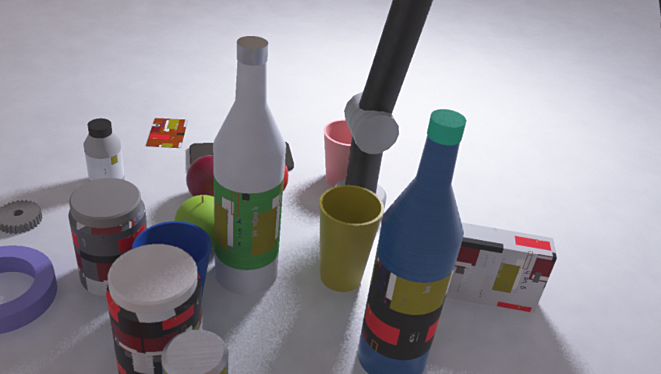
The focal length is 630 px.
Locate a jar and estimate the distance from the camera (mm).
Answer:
(104, 227), 662 mm

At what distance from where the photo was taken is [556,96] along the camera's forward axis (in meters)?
1.257

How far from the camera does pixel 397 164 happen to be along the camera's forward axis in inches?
39.55

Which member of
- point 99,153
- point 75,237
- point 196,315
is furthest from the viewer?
point 99,153

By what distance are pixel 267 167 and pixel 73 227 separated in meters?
0.217

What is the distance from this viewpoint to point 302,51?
51.62 inches

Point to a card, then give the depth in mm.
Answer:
(167, 132), 1010 mm

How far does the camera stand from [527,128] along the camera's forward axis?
113.8cm

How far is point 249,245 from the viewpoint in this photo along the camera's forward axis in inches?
27.62

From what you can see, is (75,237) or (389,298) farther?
(75,237)

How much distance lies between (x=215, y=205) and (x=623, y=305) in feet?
1.705

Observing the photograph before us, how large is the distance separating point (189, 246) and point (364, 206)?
8.19 inches

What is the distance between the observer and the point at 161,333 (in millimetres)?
557

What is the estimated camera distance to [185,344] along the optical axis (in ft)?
1.690

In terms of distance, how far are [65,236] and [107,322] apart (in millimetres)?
162

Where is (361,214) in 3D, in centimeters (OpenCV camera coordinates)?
(3.7, 3.3, 76.2)

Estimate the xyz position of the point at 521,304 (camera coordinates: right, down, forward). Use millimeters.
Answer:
(230, 141, 763)

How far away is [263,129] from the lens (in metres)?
0.635

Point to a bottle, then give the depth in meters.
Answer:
(249, 179), 0.649 meters

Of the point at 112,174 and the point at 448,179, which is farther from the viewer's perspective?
the point at 112,174
